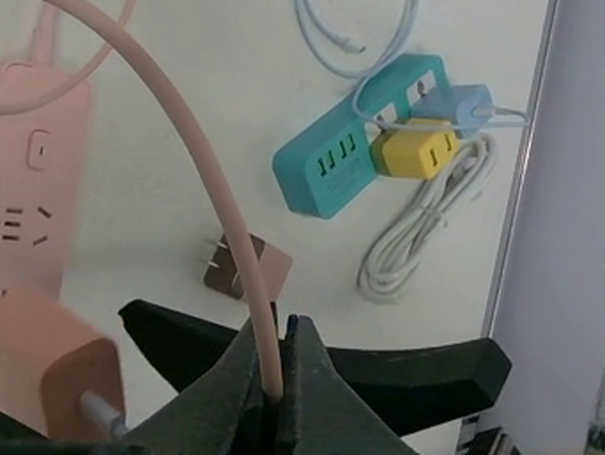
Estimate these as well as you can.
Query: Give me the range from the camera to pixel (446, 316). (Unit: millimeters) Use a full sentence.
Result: The range from the camera to pixel (446, 316) is 646 mm.
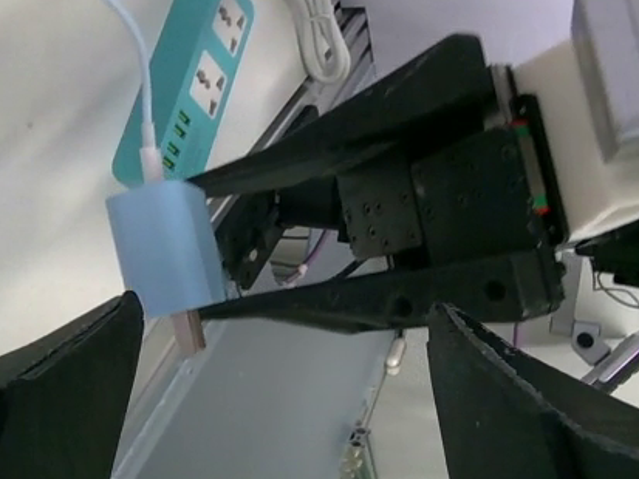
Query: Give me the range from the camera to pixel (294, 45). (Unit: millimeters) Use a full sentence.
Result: The range from the camera to pixel (294, 45) is 569 mm.
